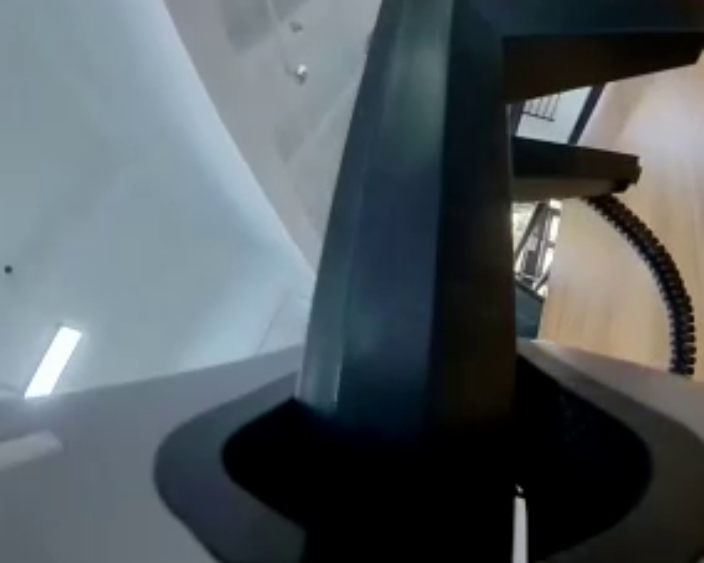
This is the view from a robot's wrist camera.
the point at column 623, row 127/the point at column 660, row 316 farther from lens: the point at column 623, row 127
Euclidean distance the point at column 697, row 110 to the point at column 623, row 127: 255 mm
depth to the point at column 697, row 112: 235 mm
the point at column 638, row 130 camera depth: 392 mm
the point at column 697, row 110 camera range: 235 mm
